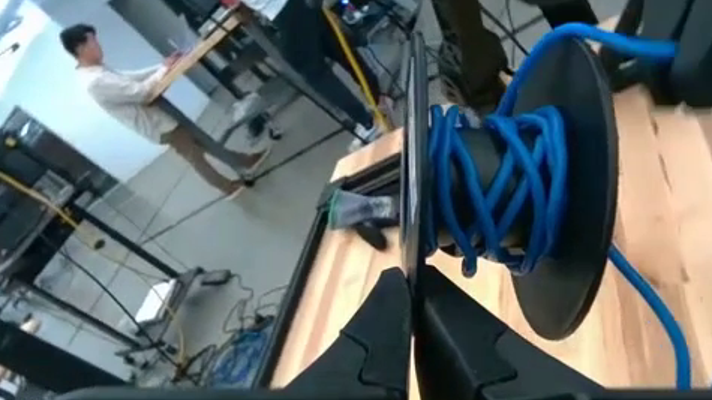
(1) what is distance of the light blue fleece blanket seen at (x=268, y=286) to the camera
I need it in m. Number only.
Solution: not in this picture
